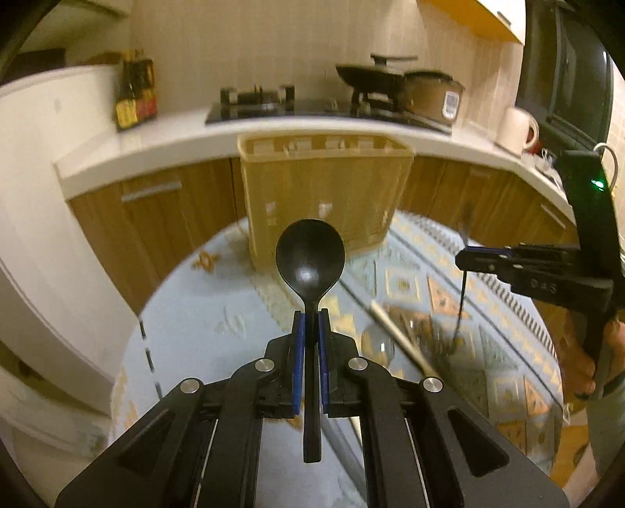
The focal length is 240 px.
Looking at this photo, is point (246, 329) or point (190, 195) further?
point (190, 195)

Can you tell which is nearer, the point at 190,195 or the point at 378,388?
the point at 378,388

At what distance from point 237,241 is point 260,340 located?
0.512ft

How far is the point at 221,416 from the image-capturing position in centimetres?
5.4

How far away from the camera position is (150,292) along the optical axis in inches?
22.93

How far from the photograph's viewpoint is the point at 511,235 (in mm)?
795

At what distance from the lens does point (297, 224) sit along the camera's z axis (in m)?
0.129

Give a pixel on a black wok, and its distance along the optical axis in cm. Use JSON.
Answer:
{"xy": [371, 76], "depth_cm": 58.5}

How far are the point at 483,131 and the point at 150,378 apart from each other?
5.680 feet

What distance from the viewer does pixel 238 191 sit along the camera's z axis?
0.474 m

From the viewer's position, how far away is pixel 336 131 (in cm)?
26.2

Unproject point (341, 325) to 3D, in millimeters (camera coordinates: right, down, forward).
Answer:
(32, 70, 249)

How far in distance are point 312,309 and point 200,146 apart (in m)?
0.399

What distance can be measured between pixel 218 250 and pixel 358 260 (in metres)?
0.192

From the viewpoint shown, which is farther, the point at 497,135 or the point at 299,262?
the point at 497,135

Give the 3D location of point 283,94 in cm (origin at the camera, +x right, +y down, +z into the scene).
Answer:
(-9.1, -52.2, 62.5)

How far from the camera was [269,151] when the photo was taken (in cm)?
24.9

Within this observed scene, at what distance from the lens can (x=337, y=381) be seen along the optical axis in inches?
2.93

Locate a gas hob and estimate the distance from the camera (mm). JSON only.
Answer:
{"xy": [254, 102], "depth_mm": 575}
